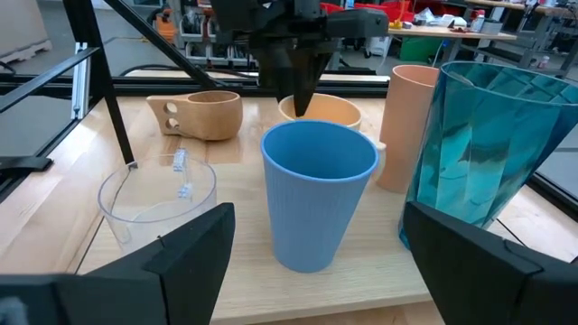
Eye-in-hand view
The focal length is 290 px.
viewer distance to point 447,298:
8.1 cm
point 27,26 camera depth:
317.6 cm
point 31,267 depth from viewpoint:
27.4 cm
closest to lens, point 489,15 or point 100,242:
Point 100,242
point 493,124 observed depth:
17.7 cm
